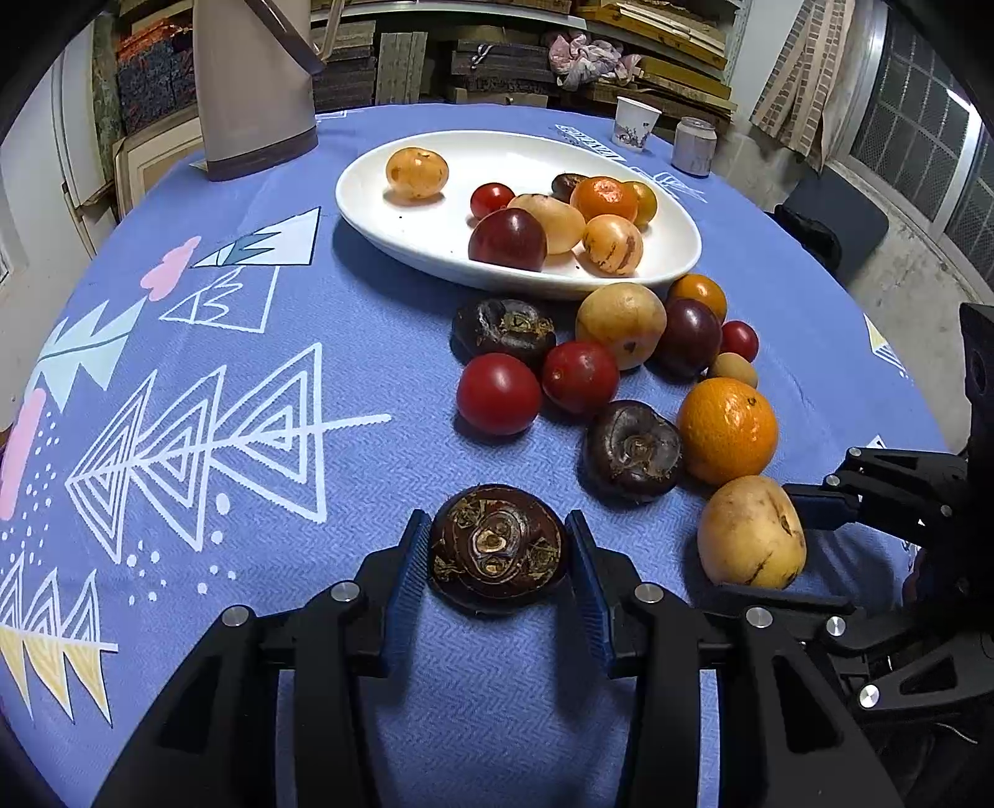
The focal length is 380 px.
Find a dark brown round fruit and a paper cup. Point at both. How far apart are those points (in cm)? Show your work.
Dark brown round fruit: at (498, 542), depth ≈ 10.3 cm
Paper cup: at (637, 119), depth ≈ 41.3 cm
Offset across the image ≈ 53.6 cm
Depth offset = 41.3 - 10.3 = 31.0 cm
Total distance = sqrt(offset across the image^2 + depth offset^2) = sqrt(53.6^2 + 31.0^2) = 61.9 cm
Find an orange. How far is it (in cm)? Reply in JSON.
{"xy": [726, 422], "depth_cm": 12.7}
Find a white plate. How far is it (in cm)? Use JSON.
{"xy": [426, 237], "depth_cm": 21.3}
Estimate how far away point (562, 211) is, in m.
0.19
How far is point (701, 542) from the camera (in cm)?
11.7
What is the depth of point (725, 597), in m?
0.10
